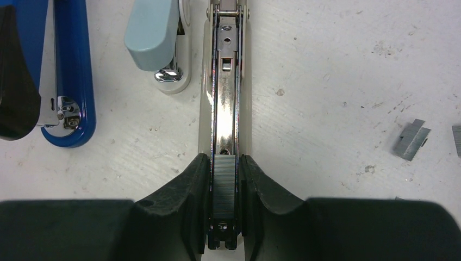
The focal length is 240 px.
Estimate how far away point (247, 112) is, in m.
0.159
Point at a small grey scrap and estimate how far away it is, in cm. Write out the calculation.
Position in the image: (413, 136)
Edge pixels: (400, 156), (424, 121)
Span in the image = √((424 - 400)² + (156 - 121)²) = 42 px
Real span ≈ 2.6 cm
Depth = focal length × real span / span in the image = 240 × 2.6 / 42 = 14.9 cm
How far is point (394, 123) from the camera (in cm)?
15.5
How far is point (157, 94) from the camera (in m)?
0.167
